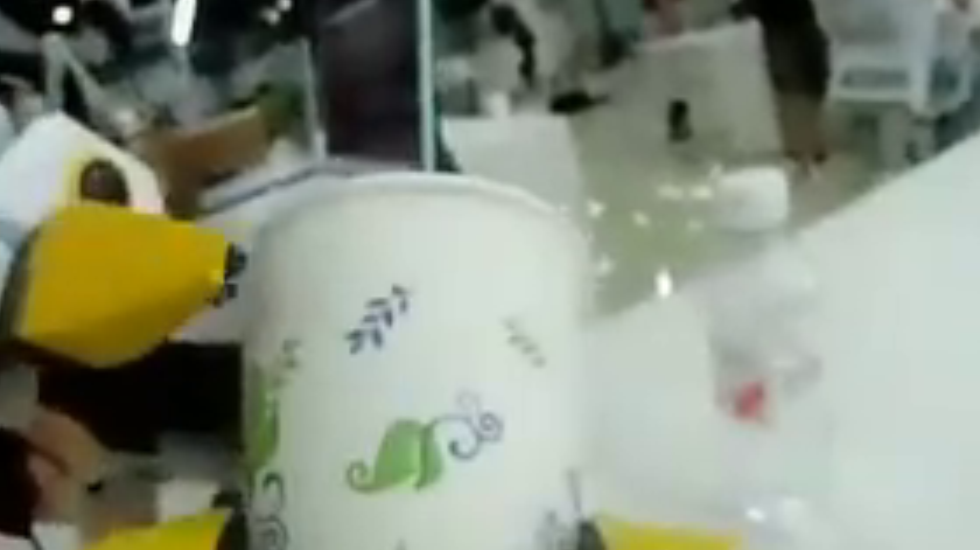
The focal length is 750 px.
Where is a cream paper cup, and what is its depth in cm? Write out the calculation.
Position in the image: (411, 345)
Edge pixels: (246, 439), (582, 439)
Apparent size = 582 - 246 = 336 px
Physical size: about 5.1 cm
Depth = focal length * physical size / apparent size = 750 * 5.1 / 336 = 11.4 cm
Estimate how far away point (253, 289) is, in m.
0.124
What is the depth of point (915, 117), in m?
2.421
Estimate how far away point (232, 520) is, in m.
0.104
